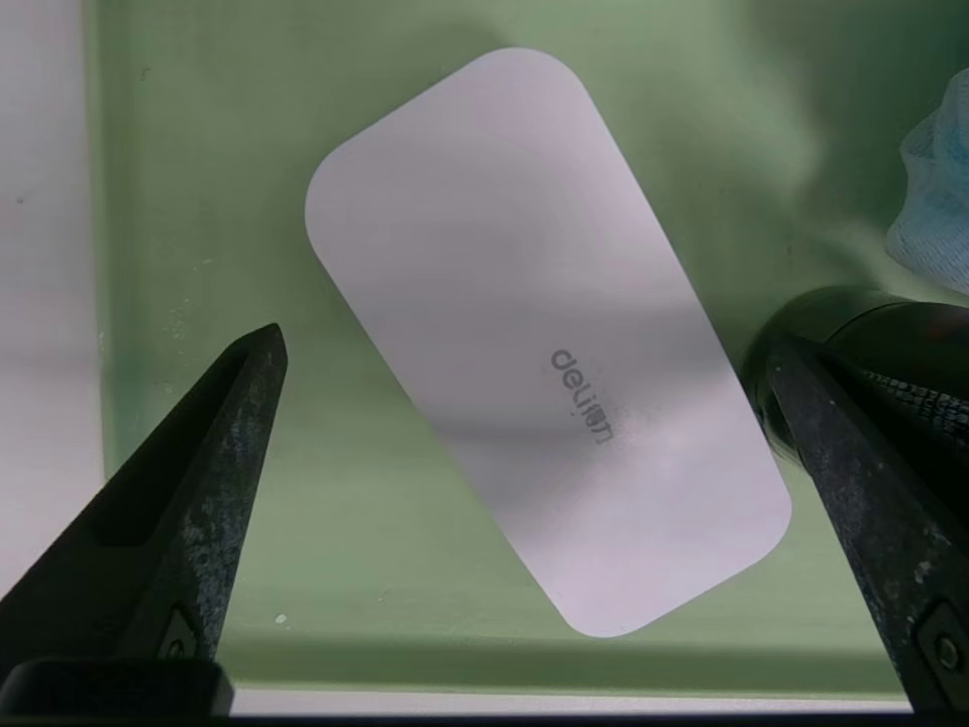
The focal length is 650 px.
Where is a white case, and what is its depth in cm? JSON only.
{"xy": [526, 334], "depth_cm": 13.0}
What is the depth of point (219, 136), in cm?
14.3
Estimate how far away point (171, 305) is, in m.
0.15
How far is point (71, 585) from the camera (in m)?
0.07
